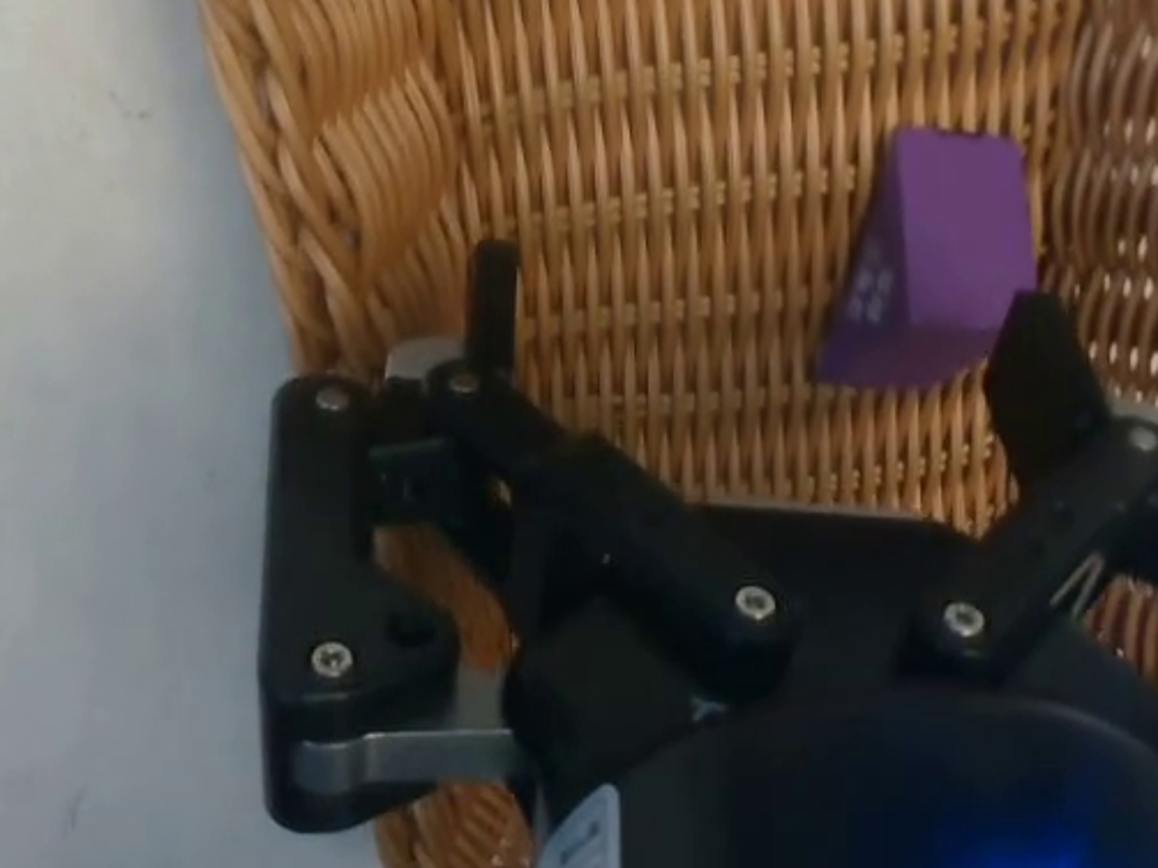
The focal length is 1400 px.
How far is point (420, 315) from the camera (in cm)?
27.2
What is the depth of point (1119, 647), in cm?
33.1
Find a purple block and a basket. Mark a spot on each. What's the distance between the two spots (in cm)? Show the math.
Purple block: at (944, 262), depth ≈ 28.7 cm
Basket: at (656, 105), depth ≈ 28.5 cm
Difference in the image plane ≈ 6.7 cm
Depth difference = 28.7 − 28.5 = 0.2 cm
Straight-line distance = √(difference in the image plane² + depth difference²) = √(6.7² + 0.2²) = 6.7 cm
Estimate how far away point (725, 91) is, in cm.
28.4
